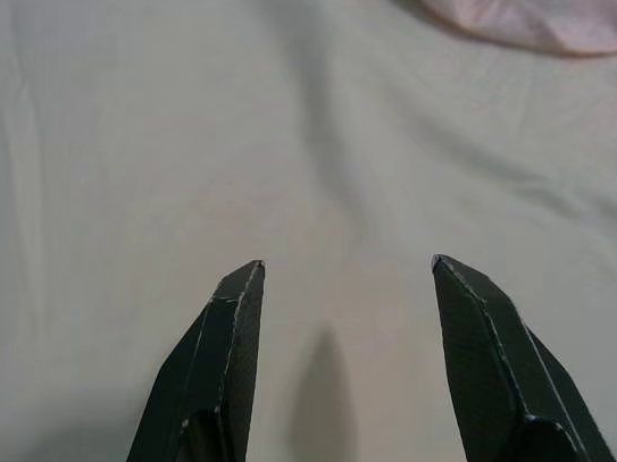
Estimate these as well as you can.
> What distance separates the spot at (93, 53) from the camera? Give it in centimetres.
27.1 cm
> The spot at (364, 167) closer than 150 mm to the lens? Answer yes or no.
no
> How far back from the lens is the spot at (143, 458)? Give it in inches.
2.4 in
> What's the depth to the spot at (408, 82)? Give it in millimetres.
236 mm
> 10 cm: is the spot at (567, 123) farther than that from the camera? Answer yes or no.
yes
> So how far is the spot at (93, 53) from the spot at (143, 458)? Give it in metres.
0.271 m
